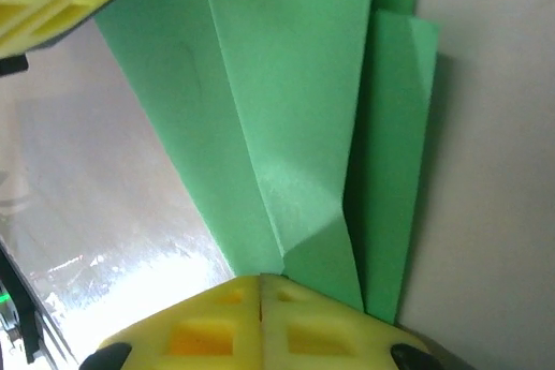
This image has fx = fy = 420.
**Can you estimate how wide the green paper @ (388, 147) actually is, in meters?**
approx. 0.011 meters

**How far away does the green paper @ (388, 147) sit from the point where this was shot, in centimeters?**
approx. 6.3 centimeters

